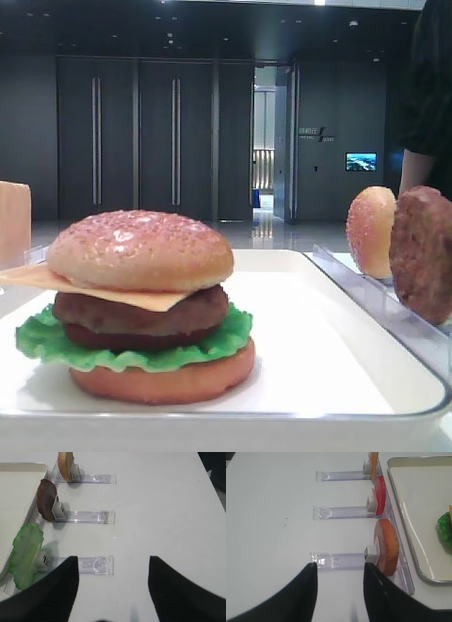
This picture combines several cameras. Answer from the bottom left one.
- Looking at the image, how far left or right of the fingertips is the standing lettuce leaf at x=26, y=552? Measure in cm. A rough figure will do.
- For the fingers to line up with the standing lettuce leaf at x=26, y=552, the hand should shift 14 cm left.
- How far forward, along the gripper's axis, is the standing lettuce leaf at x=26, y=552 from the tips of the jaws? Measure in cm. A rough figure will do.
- Along where the gripper points, the separation between its tips and the standing lettuce leaf at x=26, y=552 is 15 cm.
